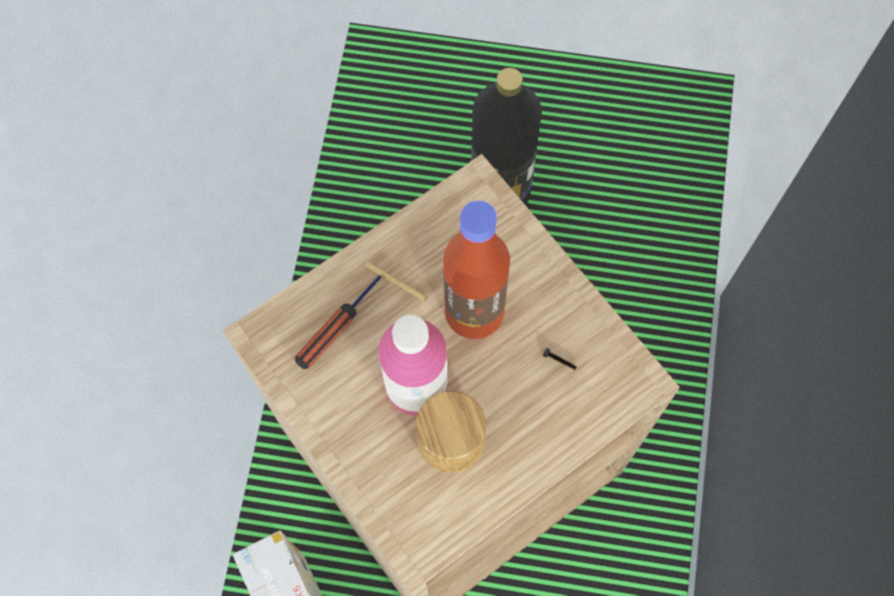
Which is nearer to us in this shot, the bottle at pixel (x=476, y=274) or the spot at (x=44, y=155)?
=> the bottle at pixel (x=476, y=274)
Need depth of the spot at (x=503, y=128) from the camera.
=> approx. 4.7 ft
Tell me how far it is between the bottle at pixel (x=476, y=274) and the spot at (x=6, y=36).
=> approx. 7.4 ft
